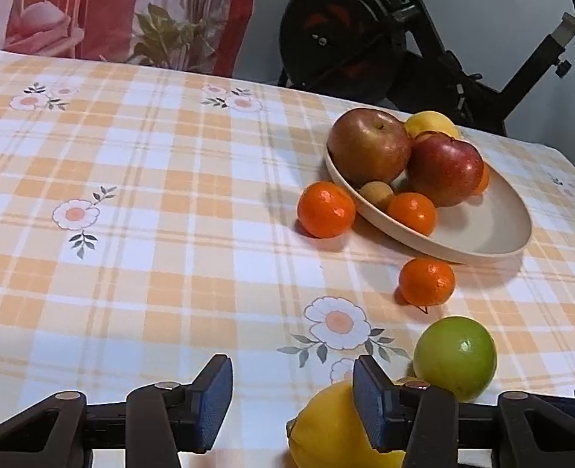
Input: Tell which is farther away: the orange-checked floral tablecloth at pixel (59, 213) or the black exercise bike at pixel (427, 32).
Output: black exercise bike
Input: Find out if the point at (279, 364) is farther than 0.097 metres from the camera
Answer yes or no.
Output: yes
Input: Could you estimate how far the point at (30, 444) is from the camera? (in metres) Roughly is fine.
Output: 0.07
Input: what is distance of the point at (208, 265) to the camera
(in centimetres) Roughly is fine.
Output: 27
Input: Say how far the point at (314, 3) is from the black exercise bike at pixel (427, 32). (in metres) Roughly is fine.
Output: 0.40
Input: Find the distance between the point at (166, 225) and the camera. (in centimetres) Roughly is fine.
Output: 28
